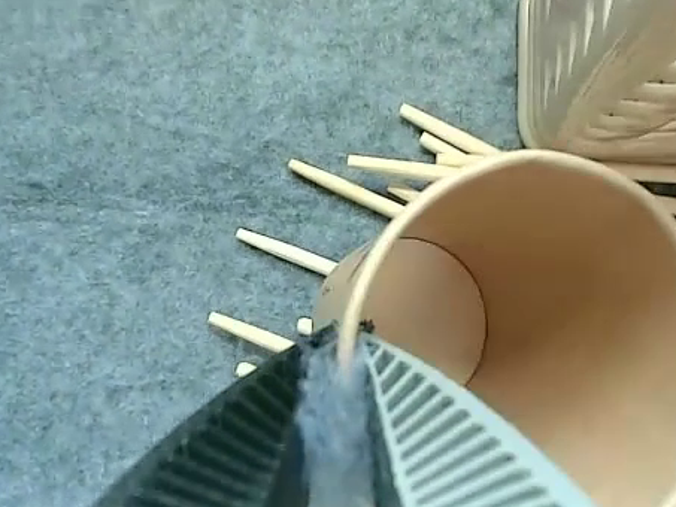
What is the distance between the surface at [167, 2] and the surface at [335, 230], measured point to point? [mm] Roughly 102 mm in a straight line.
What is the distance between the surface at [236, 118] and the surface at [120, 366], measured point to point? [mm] Roughly 97 mm in a straight line.
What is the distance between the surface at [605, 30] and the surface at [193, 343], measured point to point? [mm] Roughly 165 mm in a straight line.
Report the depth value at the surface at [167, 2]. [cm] About 24.5 cm.
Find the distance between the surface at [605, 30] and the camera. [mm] Depth: 143 mm.
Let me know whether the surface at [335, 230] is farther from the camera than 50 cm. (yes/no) No
